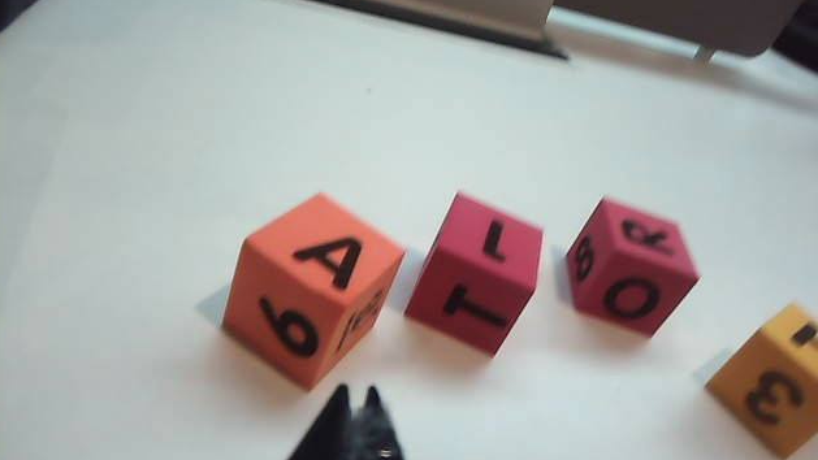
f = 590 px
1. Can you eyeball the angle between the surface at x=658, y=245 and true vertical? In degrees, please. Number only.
90
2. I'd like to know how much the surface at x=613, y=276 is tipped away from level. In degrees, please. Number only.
89
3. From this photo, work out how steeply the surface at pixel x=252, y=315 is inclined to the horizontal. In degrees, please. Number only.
87
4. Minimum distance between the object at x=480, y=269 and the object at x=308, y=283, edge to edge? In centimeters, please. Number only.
2.0
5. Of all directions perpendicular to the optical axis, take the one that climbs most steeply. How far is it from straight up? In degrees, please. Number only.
38
